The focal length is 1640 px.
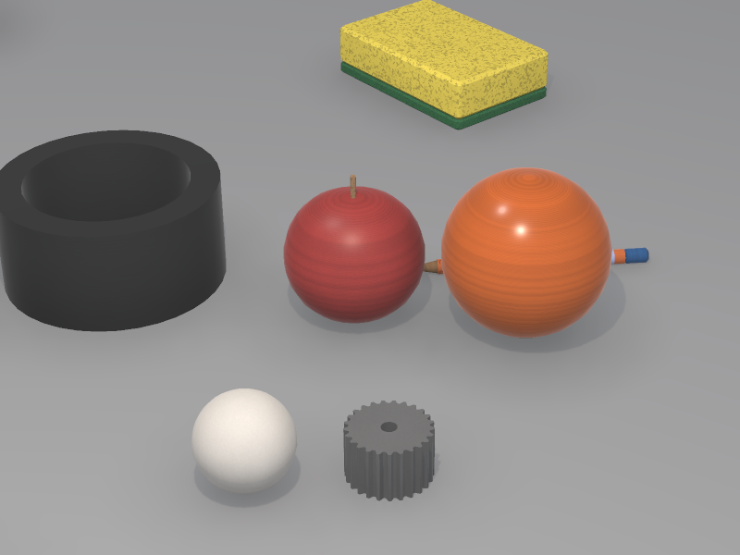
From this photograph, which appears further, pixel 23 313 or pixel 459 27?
pixel 459 27

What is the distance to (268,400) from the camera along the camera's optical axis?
0.612 meters

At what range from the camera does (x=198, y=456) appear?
610 millimetres

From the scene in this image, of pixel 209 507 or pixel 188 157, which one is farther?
pixel 188 157

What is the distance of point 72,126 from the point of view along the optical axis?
89.9 cm

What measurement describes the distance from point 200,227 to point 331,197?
0.062 m

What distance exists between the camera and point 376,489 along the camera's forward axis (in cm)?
61.8

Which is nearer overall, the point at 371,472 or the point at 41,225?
the point at 371,472

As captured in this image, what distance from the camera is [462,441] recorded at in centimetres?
65.1

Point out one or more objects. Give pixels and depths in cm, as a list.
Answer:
- gear [388, 450]: 61.1 cm
- sponge [444, 63]: 89.6 cm

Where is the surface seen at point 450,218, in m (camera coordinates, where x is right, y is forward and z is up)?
(0.034, 0.697, 0.025)

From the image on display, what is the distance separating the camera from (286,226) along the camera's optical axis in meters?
0.801

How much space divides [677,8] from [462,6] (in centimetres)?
13.5

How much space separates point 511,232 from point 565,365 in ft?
0.218

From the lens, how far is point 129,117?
2.979ft

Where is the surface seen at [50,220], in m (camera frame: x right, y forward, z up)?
(-0.138, 0.710, 0.025)

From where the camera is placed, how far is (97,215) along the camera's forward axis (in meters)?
0.792

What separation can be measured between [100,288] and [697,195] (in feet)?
1.005
